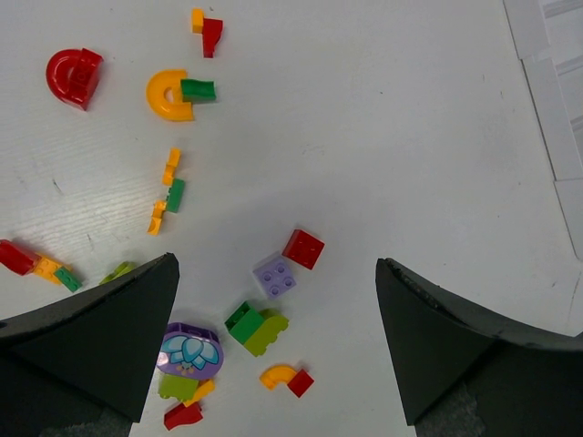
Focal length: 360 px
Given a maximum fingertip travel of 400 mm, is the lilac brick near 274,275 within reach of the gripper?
yep
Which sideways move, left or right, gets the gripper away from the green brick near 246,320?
right
